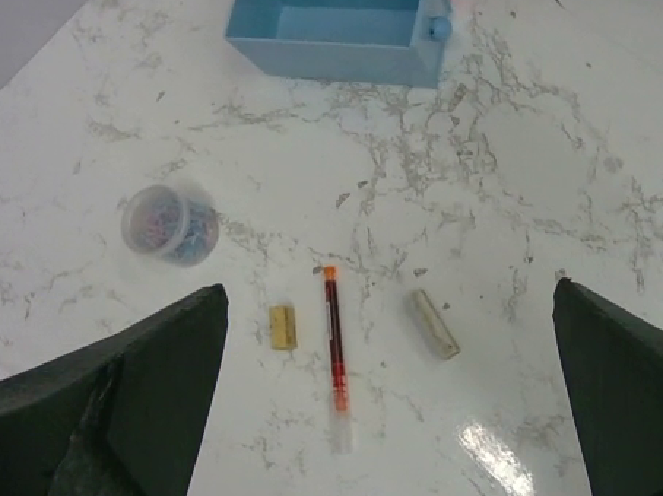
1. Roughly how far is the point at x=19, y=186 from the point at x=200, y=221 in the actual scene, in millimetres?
The point at x=200, y=221 lies at a distance from the point at x=19, y=186 of about 240 mm.
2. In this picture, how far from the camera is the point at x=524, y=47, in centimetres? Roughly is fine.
From where the picture was taken, the point at x=524, y=47 is about 45 cm away.
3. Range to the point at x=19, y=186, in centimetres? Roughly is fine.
The point at x=19, y=186 appears at a camera distance of 61 cm.
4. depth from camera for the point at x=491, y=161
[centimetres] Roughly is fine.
From the viewpoint of this photo, the point at x=491, y=161 is 44 cm away.
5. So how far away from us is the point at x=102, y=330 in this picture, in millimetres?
Along the camera's viewing axis, the point at x=102, y=330 is 536 mm out.
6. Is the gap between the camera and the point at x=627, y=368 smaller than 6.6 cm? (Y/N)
N
